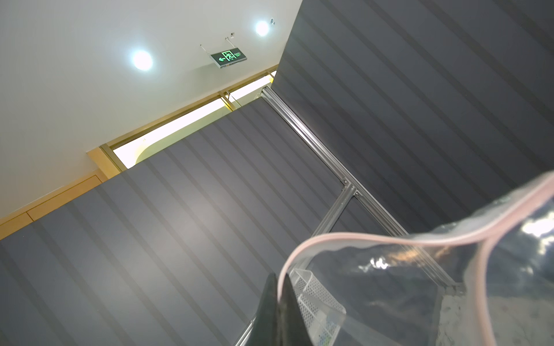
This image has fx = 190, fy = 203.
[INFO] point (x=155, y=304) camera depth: 397 millimetres
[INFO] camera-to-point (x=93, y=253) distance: 394 millimetres
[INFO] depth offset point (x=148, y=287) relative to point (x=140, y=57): -799 millimetres
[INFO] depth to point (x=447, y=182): 538 millimetres
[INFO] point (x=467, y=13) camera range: 365 millimetres
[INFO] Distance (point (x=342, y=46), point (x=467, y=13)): 245 millimetres
